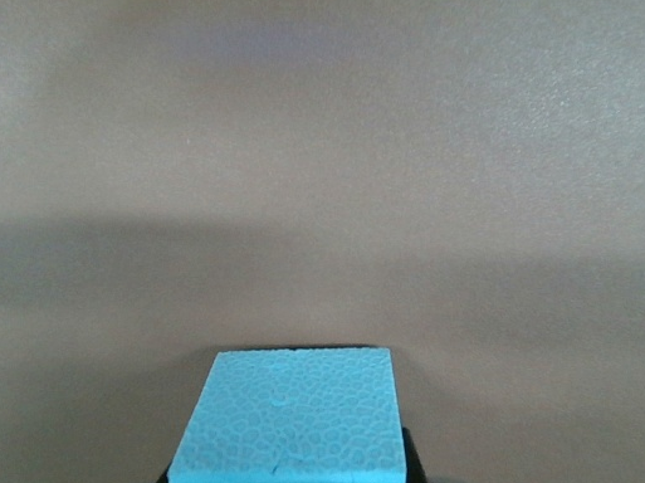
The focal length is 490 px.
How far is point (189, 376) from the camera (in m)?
0.183
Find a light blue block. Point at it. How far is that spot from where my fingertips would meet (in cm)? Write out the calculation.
Where the fingertips would meet: pixel (300, 447), depth ≈ 16.4 cm
Light blue block: pixel (286, 474), depth ≈ 11.4 cm
Forward = object depth - fingertip depth = 11.4 - 16.4 = -5.0 cm
Right of the fingertips ≈ 0.0 cm
Down from the fingertips ≈ -1.2 cm
Total distance = √(forward² + right² + down²) = √((-5.0)² + 0.0² + (-1.2)²) = 5.1 cm
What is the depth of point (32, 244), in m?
0.178
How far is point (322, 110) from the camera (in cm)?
16.3
